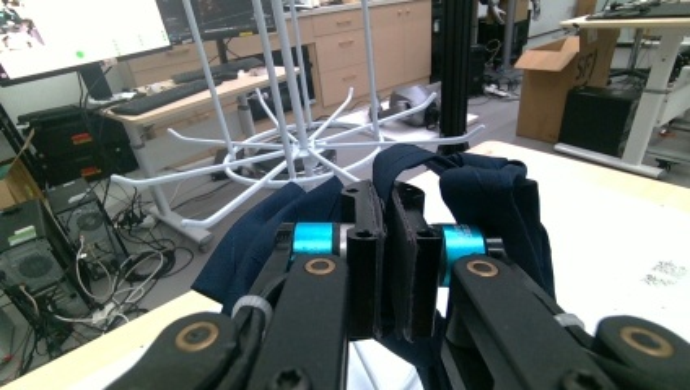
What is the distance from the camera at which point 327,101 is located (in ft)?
9.72

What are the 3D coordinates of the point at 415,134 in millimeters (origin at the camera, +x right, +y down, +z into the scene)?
(489, -425, 2455)

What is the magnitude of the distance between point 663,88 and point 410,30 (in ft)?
6.75

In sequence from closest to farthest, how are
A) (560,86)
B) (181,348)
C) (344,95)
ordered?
(181,348), (560,86), (344,95)

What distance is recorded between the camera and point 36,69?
1198 millimetres

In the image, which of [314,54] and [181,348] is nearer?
[181,348]

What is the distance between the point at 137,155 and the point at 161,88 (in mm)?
316

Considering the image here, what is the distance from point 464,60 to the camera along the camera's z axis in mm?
1416

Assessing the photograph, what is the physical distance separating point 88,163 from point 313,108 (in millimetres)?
1624

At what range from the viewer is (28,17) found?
114.9 centimetres

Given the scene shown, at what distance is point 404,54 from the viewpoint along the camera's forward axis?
3.22 m

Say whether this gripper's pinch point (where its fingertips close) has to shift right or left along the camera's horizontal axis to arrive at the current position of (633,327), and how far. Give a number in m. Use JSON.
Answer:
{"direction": "right", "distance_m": 0.035}

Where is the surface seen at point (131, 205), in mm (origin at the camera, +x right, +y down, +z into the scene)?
(-1178, 57, 1930)

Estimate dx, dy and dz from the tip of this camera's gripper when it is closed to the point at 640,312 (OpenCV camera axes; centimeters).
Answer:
(26.6, 10.3, 21.4)

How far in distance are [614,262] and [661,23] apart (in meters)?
1.57

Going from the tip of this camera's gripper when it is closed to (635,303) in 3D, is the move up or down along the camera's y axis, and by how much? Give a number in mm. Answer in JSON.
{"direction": "down", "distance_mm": 96}

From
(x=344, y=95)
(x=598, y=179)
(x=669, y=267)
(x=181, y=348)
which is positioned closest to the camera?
(x=181, y=348)

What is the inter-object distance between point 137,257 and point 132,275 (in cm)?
8.8

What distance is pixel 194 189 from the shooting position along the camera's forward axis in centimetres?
214.4

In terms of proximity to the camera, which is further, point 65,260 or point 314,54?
point 314,54

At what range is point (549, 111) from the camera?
2.08 m

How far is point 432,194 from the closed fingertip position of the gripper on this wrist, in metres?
0.45

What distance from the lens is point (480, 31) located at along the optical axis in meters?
3.47

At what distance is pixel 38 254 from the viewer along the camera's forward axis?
1.14 m

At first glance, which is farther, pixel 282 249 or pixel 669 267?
pixel 669 267

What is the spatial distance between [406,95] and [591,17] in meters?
1.09

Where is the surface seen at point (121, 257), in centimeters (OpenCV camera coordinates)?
(-94.8, 26.4, 148.4)
